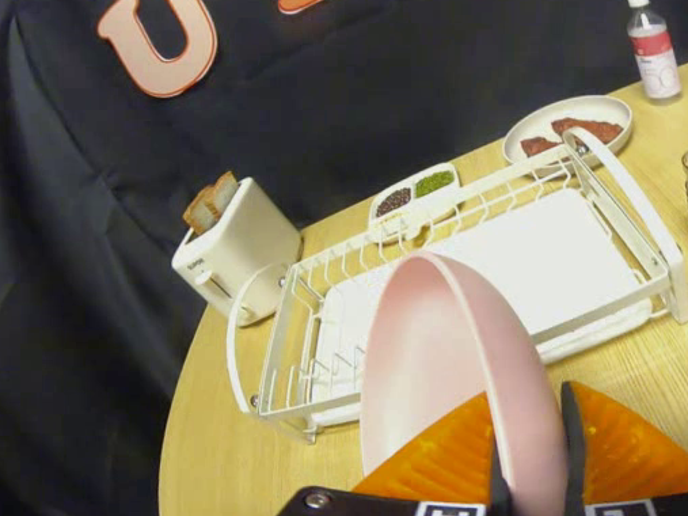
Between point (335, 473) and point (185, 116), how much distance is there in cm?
77.4

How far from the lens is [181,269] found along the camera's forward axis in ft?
2.03

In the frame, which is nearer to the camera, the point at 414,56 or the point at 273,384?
the point at 273,384

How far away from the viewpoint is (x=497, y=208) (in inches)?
21.01

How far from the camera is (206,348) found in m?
0.73

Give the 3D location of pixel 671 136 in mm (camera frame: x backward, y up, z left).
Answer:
(-431, 177, -406)

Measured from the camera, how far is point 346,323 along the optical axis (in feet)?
1.77

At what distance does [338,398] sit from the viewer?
359 millimetres

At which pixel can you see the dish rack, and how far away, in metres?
(547, 262), 0.415 metres

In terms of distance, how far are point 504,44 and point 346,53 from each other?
0.27 metres

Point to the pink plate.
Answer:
[451,376]

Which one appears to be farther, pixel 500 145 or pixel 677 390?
pixel 500 145

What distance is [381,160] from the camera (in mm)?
826

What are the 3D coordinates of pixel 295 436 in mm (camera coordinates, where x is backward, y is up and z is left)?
(-432, -208, 69)

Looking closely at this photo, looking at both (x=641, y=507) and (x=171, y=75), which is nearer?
(x=641, y=507)

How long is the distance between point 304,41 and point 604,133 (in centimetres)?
53.0

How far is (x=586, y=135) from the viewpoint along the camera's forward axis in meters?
0.36

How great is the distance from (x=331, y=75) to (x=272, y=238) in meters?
0.33

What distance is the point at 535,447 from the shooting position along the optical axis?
93 millimetres
